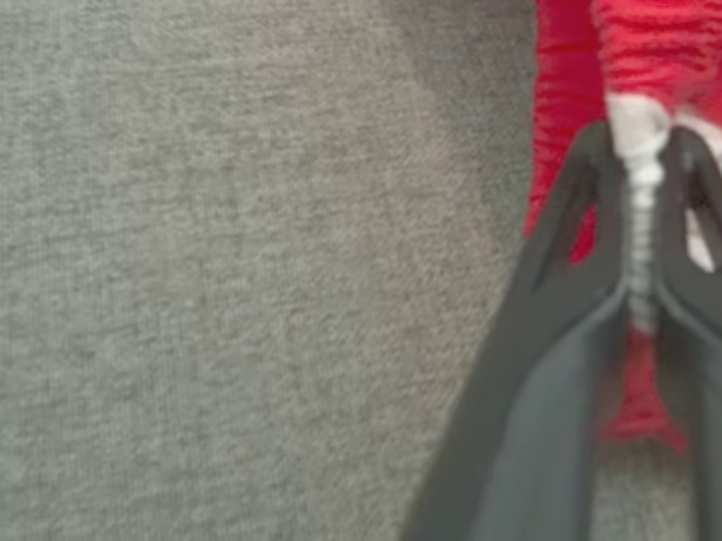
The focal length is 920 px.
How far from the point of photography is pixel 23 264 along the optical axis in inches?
4.96

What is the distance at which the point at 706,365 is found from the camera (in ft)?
0.228

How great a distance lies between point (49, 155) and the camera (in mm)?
131

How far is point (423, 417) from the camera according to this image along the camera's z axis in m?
0.119

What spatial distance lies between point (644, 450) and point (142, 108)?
8.1 cm

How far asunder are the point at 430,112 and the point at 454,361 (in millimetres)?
37

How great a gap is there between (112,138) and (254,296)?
0.098 feet

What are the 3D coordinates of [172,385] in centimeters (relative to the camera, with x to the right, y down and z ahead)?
(-2.1, 1.3, 12.1)

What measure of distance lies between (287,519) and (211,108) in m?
0.055

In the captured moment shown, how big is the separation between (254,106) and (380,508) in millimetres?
57

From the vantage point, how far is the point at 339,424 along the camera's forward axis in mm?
119

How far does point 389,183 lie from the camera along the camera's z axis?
0.425ft

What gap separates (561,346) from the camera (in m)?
0.072

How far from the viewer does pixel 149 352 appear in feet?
0.401

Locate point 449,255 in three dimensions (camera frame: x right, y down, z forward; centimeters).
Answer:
(1.2, -0.2, 12.6)

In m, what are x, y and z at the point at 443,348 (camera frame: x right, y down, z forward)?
(0.011, 0.010, 0.122)

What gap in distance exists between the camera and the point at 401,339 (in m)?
0.122

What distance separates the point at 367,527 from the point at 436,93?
0.194 feet
